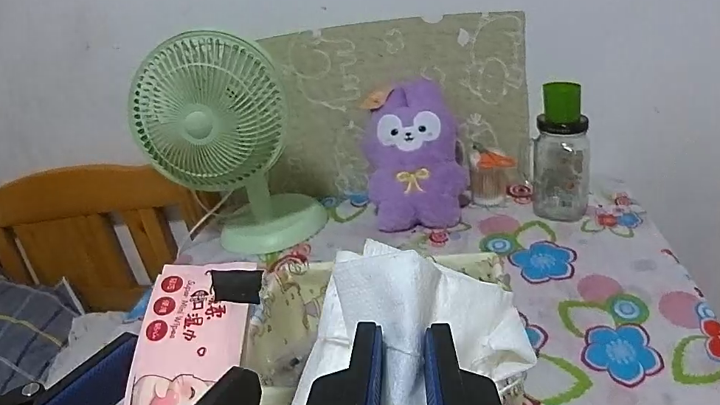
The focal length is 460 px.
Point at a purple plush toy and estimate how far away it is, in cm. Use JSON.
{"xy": [418, 178], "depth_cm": 61.1}
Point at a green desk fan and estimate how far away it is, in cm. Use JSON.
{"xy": [205, 95], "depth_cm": 48.7}
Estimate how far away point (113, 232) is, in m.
0.86
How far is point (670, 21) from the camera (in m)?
0.58
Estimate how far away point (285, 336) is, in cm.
37.0
